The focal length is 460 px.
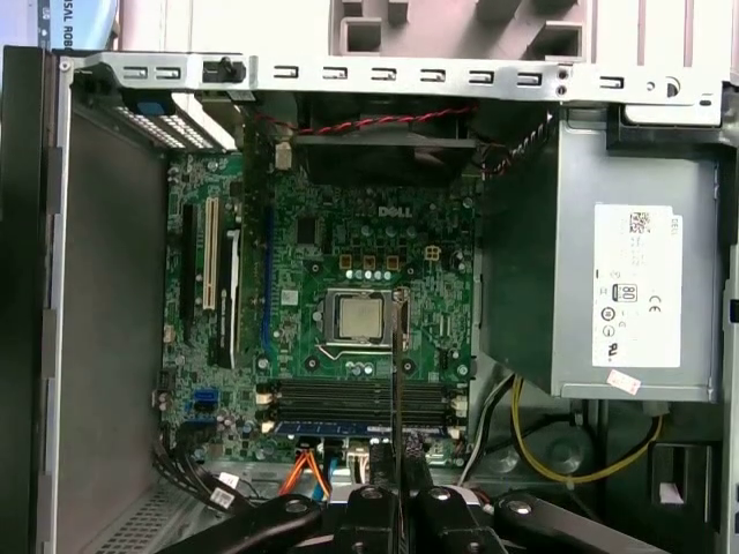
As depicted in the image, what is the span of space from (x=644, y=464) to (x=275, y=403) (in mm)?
258

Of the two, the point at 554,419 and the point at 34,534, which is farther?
the point at 554,419

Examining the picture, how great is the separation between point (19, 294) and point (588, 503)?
406mm

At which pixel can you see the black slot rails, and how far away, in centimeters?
(357, 398), 35.5 centimeters

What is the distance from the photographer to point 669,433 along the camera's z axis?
267mm

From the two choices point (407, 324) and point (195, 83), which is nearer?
point (195, 83)

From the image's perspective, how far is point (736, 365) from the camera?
0.683 ft

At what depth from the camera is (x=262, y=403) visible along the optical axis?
34.0 centimetres

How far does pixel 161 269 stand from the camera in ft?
1.174

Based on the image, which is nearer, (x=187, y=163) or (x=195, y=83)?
(x=195, y=83)

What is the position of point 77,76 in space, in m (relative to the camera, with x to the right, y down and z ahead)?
(-0.140, -0.100, 0.218)

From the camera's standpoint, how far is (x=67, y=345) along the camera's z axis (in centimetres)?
25.3

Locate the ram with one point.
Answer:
(395, 369)

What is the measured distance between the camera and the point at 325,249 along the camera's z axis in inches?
14.18

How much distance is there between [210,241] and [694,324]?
0.310m

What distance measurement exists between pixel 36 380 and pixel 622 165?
0.964ft

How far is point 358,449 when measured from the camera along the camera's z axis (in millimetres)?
339

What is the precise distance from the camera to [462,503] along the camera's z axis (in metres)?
0.108

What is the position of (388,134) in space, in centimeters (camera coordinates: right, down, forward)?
(1.0, -7.1, 21.8)
